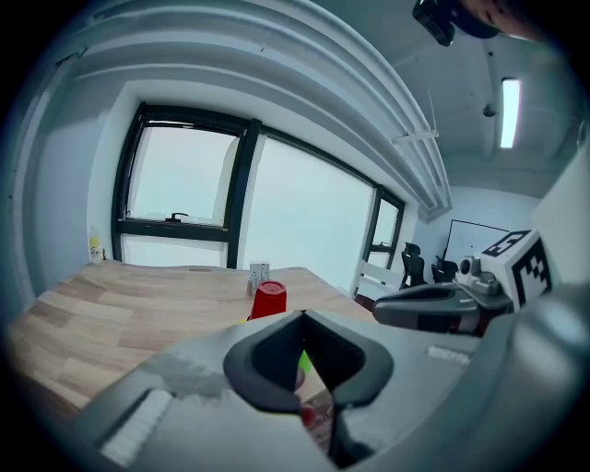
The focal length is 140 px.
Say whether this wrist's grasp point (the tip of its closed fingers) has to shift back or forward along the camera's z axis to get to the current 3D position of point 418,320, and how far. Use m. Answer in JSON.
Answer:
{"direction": "back", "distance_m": 0.019}

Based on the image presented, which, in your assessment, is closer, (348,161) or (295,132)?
(295,132)

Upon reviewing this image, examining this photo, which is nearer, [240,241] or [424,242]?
[240,241]

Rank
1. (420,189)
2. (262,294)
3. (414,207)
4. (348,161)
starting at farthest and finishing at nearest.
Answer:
(414,207) > (420,189) > (348,161) > (262,294)

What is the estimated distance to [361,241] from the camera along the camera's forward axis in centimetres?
181.3

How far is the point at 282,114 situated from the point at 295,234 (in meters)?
0.967

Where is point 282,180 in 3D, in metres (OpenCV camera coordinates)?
(-0.138, -0.510, 1.128)

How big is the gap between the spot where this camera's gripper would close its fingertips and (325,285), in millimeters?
716

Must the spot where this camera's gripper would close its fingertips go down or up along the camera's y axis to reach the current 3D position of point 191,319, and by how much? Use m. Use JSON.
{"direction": "down", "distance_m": 0.190}

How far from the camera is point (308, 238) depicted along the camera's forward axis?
1.371m

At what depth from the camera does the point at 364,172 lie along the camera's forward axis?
4.794 feet

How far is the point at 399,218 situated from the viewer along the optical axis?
2162 mm

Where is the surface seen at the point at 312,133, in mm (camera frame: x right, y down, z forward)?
(104, -832, 926)

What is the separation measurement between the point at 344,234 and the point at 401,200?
1451 millimetres

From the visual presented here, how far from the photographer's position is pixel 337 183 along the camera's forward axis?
4.664 ft

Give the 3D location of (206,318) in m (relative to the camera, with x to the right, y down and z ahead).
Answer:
(-0.290, 0.247, 0.354)

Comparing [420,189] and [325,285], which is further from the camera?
[420,189]

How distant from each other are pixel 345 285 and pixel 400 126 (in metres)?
1.883

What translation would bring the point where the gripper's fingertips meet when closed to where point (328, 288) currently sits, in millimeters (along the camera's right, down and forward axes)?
(158, 215, 631)

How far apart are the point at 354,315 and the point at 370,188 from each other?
171.6 cm

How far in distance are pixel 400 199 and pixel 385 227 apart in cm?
57.5

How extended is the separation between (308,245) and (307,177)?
66.2 centimetres

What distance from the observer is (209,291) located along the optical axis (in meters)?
0.493

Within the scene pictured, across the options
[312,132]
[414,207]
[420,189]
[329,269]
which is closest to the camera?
[312,132]

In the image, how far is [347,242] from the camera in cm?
166.8

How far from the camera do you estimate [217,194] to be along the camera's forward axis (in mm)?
912

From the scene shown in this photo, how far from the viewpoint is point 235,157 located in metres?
0.859
